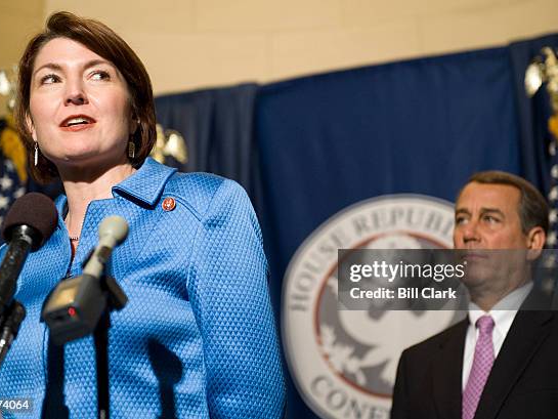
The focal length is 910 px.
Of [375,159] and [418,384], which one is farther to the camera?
[375,159]

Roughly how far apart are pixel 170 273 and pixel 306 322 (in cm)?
292

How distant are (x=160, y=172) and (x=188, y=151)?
127 inches

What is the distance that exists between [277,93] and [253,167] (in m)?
0.42

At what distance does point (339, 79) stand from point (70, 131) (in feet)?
10.4

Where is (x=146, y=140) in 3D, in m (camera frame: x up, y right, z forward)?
(0.13, -0.26, 1.78)

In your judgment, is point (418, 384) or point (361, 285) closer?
point (418, 384)

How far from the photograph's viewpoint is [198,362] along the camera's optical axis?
1.46m

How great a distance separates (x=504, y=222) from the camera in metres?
3.70

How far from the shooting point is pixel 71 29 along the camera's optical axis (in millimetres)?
1699

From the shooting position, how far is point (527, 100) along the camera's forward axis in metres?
4.20

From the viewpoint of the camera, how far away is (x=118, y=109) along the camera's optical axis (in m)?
1.69

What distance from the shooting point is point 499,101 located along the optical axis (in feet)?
14.3

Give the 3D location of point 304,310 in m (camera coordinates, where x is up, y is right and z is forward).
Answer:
(-0.49, 0.12, 4.37)

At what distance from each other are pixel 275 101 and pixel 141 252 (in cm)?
338

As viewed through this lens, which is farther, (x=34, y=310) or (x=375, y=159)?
(x=375, y=159)

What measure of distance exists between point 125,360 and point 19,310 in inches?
8.9

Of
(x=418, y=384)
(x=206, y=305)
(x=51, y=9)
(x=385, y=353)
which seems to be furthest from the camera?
(x=51, y=9)

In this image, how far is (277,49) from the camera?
17.5 feet

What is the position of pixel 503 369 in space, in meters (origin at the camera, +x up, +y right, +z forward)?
(-0.54, 0.75, 3.05)

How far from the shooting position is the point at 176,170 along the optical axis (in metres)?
1.70

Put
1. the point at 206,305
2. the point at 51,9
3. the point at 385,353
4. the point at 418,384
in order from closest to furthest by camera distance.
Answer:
1. the point at 206,305
2. the point at 418,384
3. the point at 385,353
4. the point at 51,9

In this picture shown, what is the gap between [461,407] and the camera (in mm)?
3131
